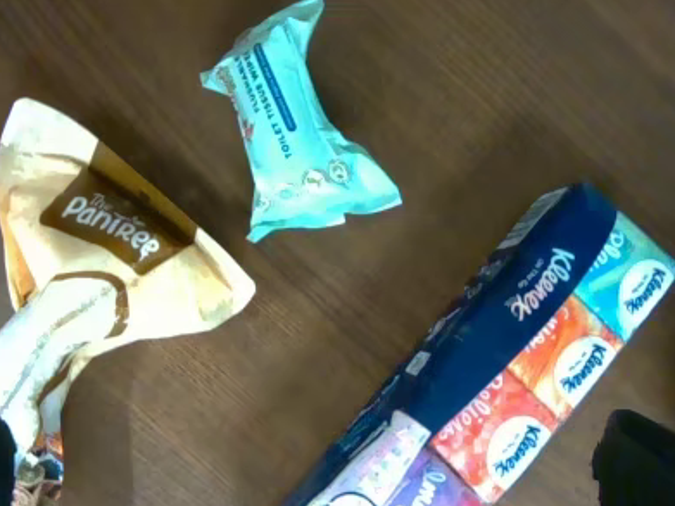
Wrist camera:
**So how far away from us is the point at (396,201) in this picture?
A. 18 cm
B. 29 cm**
B.

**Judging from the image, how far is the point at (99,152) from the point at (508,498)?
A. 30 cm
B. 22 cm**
A.

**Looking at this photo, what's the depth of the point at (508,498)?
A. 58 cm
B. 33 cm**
B.

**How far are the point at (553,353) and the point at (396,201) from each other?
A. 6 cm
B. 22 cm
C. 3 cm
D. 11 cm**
D.

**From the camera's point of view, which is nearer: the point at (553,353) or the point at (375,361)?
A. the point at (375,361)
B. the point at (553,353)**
B.

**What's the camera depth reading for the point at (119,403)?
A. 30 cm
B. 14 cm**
A.

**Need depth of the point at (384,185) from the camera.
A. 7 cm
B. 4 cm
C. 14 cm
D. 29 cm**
D.

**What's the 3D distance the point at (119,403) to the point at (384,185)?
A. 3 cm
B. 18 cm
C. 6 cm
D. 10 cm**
B.

